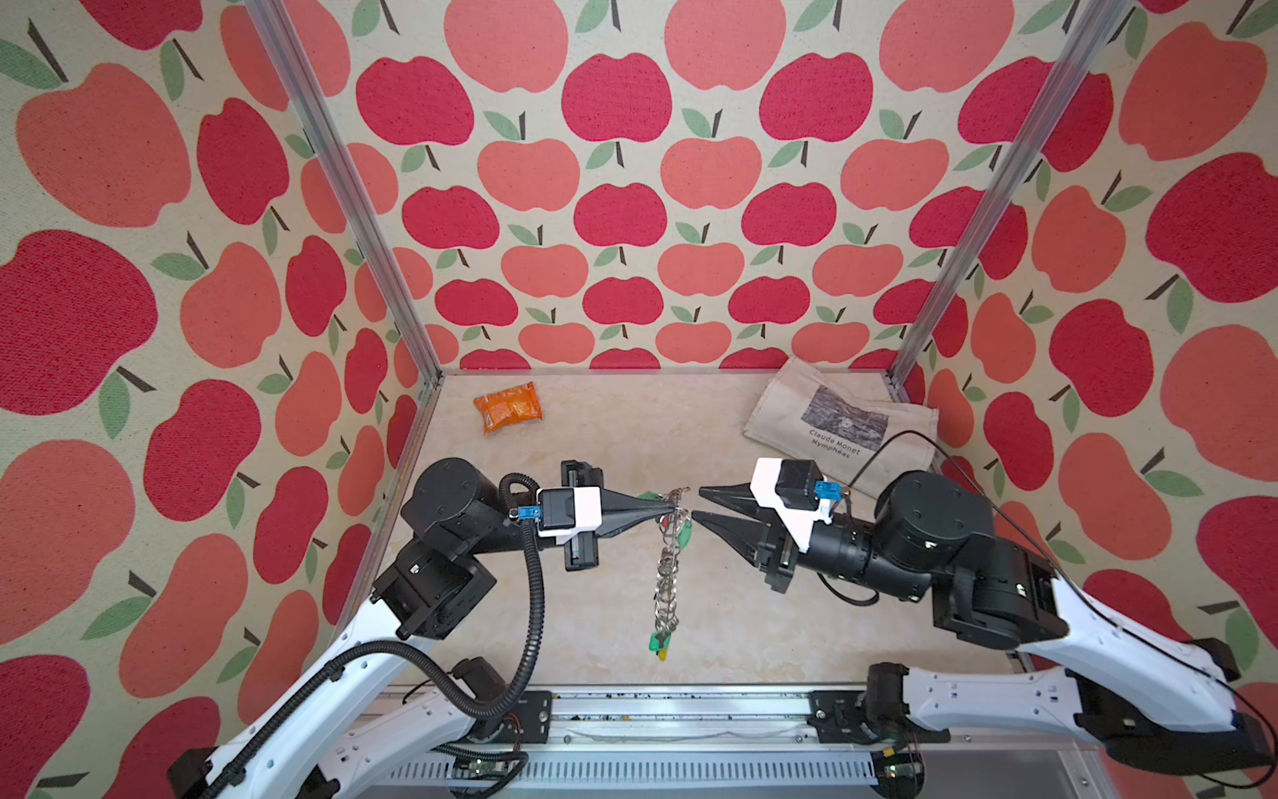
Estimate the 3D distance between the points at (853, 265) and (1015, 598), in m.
0.84
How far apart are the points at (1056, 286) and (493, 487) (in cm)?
94.0
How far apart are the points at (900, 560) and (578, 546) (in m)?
0.26
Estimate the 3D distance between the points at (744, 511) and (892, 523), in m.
0.15
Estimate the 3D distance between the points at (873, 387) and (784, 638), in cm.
67.4
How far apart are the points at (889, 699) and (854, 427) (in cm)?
52.8
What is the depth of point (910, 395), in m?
1.24
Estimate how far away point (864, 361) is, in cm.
125.2
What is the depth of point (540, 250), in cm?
103.4
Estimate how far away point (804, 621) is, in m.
0.85
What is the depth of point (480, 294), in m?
1.11
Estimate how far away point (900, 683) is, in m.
0.65
